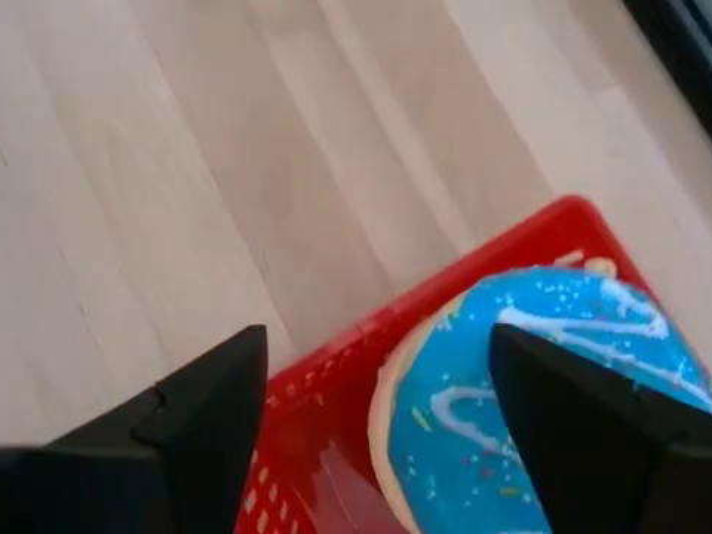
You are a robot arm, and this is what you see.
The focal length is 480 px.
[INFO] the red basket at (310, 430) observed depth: 7.3 in
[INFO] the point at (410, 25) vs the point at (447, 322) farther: the point at (410, 25)
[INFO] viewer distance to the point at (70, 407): 6.8 in
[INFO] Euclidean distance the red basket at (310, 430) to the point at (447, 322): 3.4 in
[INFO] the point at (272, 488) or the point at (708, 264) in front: the point at (272, 488)
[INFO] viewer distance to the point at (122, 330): 7.2 in
